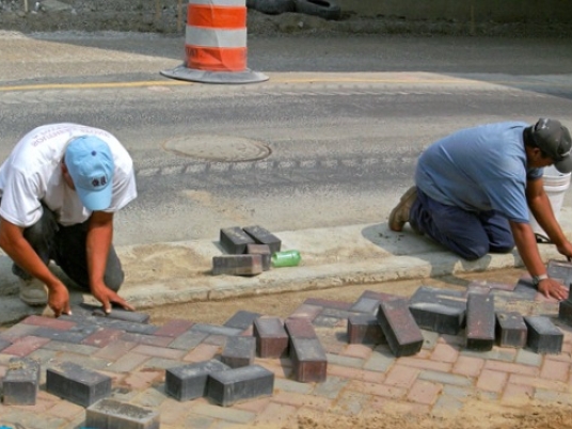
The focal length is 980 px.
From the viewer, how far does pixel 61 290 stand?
211 inches

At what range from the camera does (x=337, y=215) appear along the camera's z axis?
780 centimetres

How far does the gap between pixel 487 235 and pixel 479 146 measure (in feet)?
2.34

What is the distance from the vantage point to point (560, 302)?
588cm

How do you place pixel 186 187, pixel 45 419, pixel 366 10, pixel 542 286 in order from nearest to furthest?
1. pixel 45 419
2. pixel 542 286
3. pixel 186 187
4. pixel 366 10

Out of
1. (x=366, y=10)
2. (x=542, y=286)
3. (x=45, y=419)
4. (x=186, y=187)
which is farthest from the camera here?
(x=366, y=10)

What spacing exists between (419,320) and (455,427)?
114 centimetres

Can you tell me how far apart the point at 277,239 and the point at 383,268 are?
73 centimetres

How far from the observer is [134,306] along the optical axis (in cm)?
577

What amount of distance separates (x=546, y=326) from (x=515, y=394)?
26.0 inches

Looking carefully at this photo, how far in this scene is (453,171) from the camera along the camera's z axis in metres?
6.87

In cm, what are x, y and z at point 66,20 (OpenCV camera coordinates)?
(-358, -316, 1603)

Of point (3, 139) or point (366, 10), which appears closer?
point (3, 139)

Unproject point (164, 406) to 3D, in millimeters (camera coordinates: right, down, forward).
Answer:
(-552, 873, 4468)

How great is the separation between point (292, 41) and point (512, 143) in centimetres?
1031

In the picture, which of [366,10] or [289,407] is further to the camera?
[366,10]

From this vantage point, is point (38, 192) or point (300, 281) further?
point (300, 281)

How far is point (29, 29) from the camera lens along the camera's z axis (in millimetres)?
15425

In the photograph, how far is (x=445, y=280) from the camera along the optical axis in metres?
6.66

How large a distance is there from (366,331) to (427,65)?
10239 millimetres

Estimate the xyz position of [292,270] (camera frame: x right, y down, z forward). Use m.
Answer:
(0.05, 0.36, 6.37)

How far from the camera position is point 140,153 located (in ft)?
29.0

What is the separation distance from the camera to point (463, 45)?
17619 millimetres
